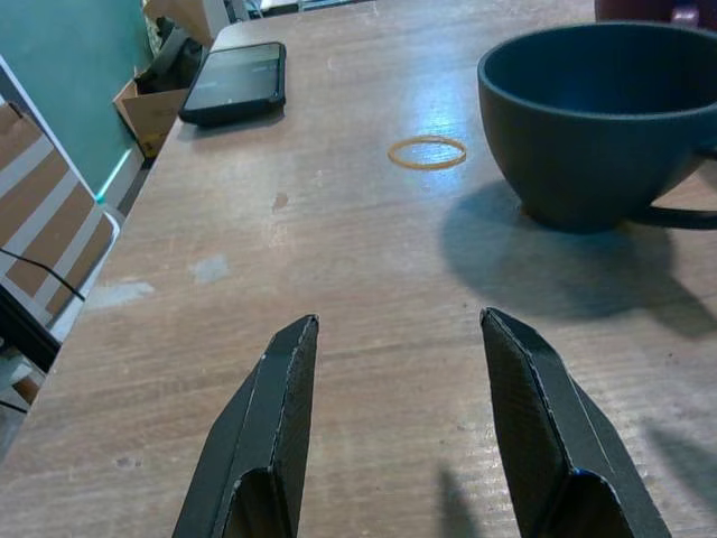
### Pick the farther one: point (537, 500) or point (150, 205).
Point (150, 205)

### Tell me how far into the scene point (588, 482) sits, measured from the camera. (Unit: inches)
Around 2.5 in

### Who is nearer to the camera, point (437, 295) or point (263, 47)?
Point (437, 295)

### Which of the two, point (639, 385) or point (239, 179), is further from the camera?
Point (239, 179)

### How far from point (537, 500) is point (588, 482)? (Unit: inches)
Around 0.5 in

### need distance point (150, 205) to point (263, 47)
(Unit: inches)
Around 9.4 in

